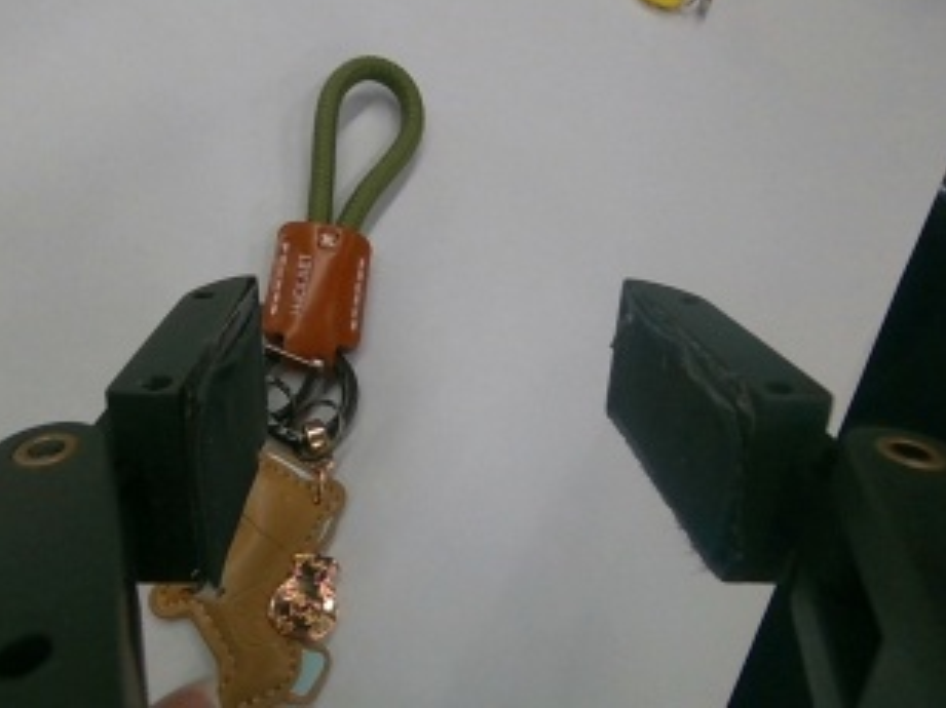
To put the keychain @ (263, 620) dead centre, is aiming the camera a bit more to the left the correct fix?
yes
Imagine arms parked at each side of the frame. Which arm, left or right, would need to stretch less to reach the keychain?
left
